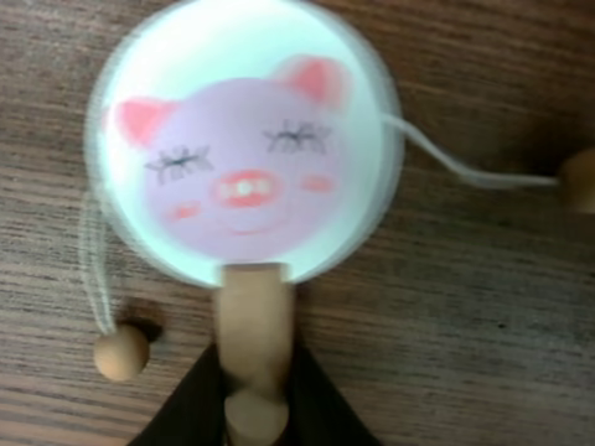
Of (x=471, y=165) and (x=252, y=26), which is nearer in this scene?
(x=252, y=26)

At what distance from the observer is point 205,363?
80 mm

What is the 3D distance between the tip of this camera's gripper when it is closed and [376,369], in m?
0.029

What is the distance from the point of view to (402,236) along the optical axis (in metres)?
0.086

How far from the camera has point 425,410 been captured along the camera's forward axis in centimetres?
10.6

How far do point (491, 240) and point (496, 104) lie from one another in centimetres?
2.8

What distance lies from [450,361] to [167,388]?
0.070 meters

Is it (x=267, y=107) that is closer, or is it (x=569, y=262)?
(x=267, y=107)

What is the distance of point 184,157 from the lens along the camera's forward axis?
0.211ft

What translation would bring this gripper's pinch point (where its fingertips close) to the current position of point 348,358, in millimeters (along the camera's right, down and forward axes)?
(22, -1, 3)

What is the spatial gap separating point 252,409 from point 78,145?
0.061 m

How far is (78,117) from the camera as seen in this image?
7.2 cm

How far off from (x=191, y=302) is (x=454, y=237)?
0.192 ft

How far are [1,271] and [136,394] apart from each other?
0.043 meters

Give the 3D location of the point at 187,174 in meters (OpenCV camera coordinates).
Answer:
(-0.018, -0.008, 0.065)

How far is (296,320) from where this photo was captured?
0.092 meters

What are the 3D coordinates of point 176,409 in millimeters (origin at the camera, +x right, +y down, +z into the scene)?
(-19, 30, 63)

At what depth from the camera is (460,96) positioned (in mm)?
77

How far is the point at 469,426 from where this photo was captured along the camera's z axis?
109 mm

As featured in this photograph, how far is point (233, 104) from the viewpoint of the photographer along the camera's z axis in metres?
0.062

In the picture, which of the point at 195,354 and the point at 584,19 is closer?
the point at 584,19

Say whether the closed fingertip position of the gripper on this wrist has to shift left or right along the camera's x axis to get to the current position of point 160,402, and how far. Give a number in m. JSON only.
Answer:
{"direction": "left", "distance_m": 0.025}

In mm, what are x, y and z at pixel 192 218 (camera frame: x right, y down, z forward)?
(-18, -1, 68)
